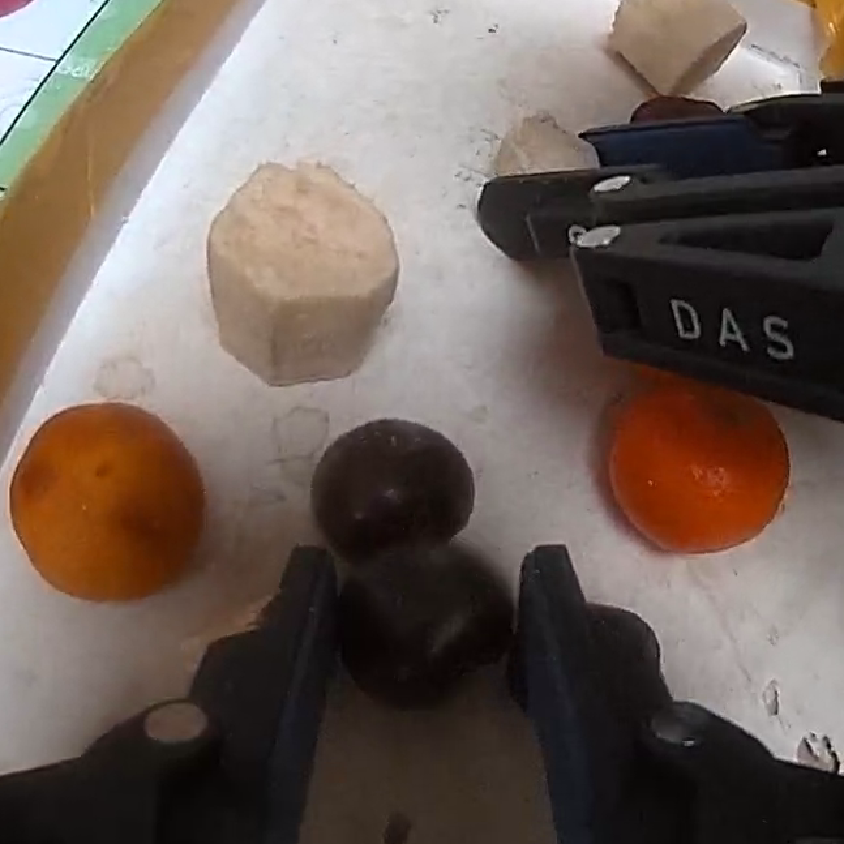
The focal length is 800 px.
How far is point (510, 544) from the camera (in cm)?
14.8
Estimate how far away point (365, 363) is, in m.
0.162
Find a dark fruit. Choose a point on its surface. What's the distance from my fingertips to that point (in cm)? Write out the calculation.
Where the fingertips would meet: pixel (421, 572), depth ≈ 13.1 cm
Dark fruit: pixel (388, 480), depth ≈ 13.0 cm
Forward = object depth − fingertip depth = 13.0 − 13.1 = -0.1 cm
Right of the fingertips ≈ -0.5 cm
Down from the fingertips ≈ -1.6 cm
Straight-line distance = √(forward² + right² + down²) = √((-0.1)² + (-0.5)² + (-1.6)²) = 1.7 cm
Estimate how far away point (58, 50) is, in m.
0.192
